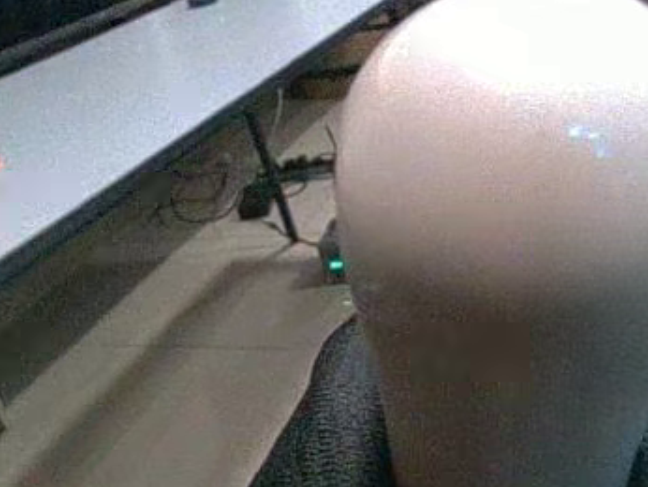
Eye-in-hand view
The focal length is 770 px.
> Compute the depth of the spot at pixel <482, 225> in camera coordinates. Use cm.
About 6.0 centimeters from the camera.
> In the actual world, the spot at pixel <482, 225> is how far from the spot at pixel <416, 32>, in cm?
It's about 1.8 centimeters.
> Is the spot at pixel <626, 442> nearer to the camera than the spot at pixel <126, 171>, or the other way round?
The spot at pixel <626, 442> sits closer.
